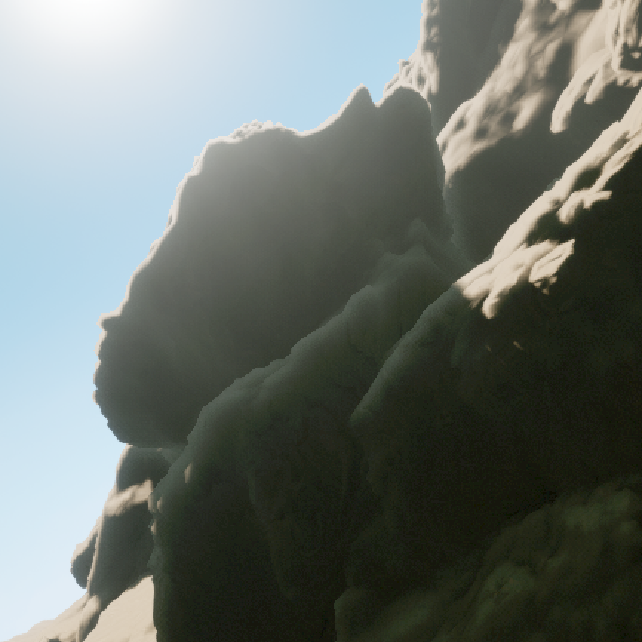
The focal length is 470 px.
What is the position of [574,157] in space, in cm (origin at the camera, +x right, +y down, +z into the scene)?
(3731, -2390, 6731)

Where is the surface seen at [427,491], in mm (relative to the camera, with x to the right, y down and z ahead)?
(5135, 8131, 21913)

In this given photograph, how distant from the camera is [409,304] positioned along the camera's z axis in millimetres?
35214

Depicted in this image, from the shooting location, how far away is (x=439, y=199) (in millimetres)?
50712

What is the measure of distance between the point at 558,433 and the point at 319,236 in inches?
1282

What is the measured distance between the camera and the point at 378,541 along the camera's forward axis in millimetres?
24188

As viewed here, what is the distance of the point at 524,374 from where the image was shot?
18.2 metres

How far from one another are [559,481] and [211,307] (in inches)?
1279

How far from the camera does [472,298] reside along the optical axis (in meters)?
21.9

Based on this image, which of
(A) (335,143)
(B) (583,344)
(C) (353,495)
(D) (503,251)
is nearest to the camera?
(B) (583,344)

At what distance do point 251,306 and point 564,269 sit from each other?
29182mm

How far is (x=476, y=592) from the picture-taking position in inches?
705

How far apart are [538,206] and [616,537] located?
14.5 m

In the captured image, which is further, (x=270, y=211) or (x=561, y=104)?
(x=561, y=104)

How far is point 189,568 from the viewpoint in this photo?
1056 inches

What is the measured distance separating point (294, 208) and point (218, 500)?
90.2ft

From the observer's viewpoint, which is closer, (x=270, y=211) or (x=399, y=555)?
(x=399, y=555)

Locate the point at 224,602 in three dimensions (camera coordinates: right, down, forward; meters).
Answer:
(-5.34, 15.92, 26.79)

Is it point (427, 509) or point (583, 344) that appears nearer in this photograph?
point (583, 344)

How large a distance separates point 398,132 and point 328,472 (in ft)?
124

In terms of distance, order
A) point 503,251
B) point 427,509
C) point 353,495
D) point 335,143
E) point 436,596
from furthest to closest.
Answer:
point 335,143 → point 353,495 → point 503,251 → point 427,509 → point 436,596

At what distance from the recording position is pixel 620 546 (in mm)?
13330

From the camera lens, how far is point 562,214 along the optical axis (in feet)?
66.5
